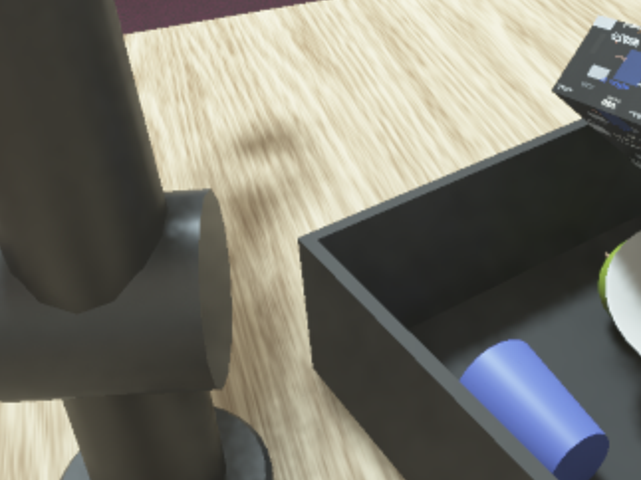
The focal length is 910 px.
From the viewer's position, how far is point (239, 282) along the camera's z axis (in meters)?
0.741

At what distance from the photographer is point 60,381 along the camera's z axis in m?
0.426

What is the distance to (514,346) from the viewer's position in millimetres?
569

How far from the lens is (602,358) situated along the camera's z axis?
64.0 centimetres

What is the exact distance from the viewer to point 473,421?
0.460m

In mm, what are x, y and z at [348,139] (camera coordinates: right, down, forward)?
(28, -100, 901)

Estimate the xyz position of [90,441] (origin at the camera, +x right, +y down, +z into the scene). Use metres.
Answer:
(-0.118, 0.104, 0.475)

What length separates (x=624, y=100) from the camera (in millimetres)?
534

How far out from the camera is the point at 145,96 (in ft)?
3.301

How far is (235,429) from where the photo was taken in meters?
0.575

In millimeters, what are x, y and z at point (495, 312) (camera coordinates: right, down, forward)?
(132, 55, 685)

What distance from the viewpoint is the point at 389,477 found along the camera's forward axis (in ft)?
1.903
